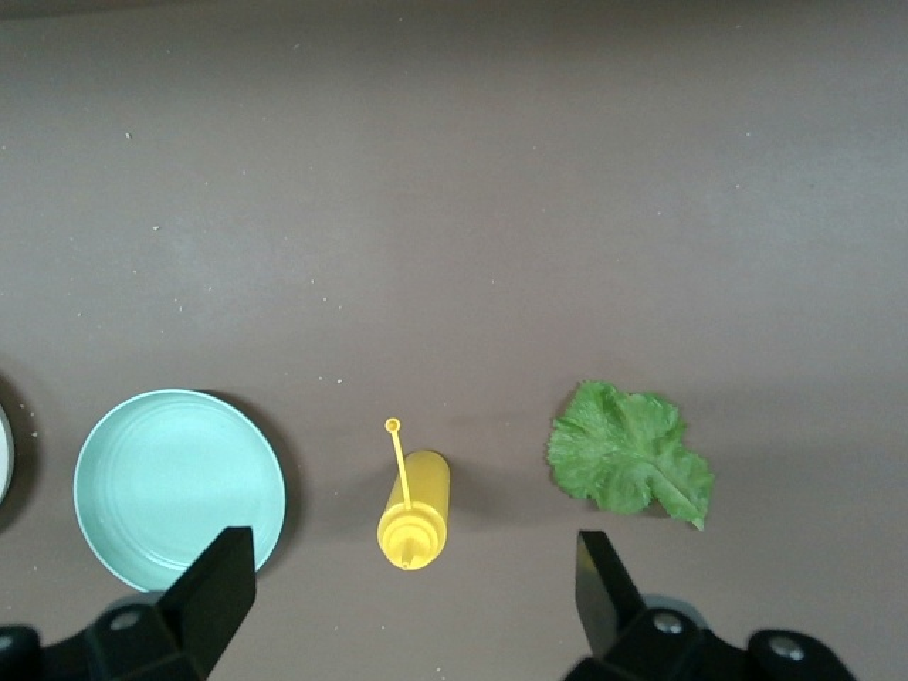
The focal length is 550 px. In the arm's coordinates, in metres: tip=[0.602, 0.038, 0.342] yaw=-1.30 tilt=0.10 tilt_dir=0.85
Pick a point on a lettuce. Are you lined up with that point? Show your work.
Lettuce: at (619, 454)
Going straight down, the gripper lands at: (462, 393)
Gap right in the picture ~ 0.141 m
Gap up in the picture ~ -0.057 m
Picture right, in the arm's axes = (cos(yaw), sin(yaw)) = (cos(-1.30), sin(-1.30)) = (0.267, -0.964)
Picture up, in the arm's axes = (-sin(yaw), cos(yaw)) = (0.964, 0.267)
Move = gap right * picture right + gap up * picture up = 0.141 * (0.267, -0.964) + (-0.057) * (0.964, 0.267) = (-0.017, -0.151) m
Target = tip + move = (0.602, 0.038) + (-0.017, -0.151) = (0.585, -0.113) m
Length of the move = sqrt((-0.017)**2 + (-0.151)**2) = 0.152 m
Lined up (within 0.02 m)? 0.152 >= 0.02, so no
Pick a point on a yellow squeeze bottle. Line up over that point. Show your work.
Yellow squeeze bottle: at (414, 518)
Going straight down, the gripper lands at: (462, 393)
Gap right in the picture ~ -0.027 m
Gap up in the picture ~ -0.065 m
Picture right, in the arm's axes = (cos(yaw), sin(yaw)) = (cos(-1.30), sin(-1.30)) = (0.267, -0.964)
Picture up, in the arm's axes = (-sin(yaw), cos(yaw)) = (0.964, 0.267)
Move = gap right * picture right + gap up * picture up = -0.027 * (0.267, -0.964) + (-0.065) * (0.964, 0.267) = (-0.070, 0.009) m
Target = tip + move = (0.602, 0.038) + (-0.070, 0.009) = (0.532, 0.047) m
Length of the move = sqrt((-0.070)**2 + 0.009**2) = 0.071 m
Lined up before moving (within 0.02 m)? 0.071 >= 0.02, so no
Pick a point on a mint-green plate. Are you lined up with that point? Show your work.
Mint-green plate: at (175, 468)
Going straight down, the gripper lands at: (462, 393)
Gap right in the picture ~ -0.275 m
Gap up in the picture ~ -0.069 m
Picture right, in the arm's axes = (cos(yaw), sin(yaw)) = (cos(-1.30), sin(-1.30)) = (0.267, -0.964)
Picture up, in the arm's axes = (-sin(yaw), cos(yaw)) = (0.964, 0.267)
Move = gap right * picture right + gap up * picture up = -0.275 * (0.267, -0.964) + (-0.069) * (0.964, 0.267) = (-0.140, 0.247) m
Target = tip + move = (0.602, 0.038) + (-0.140, 0.247) = (0.462, 0.285) m
Length of the move = sqrt((-0.140)**2 + 0.247**2) = 0.284 m
Lined up (within 0.02 m)? 0.284 >= 0.02, so no
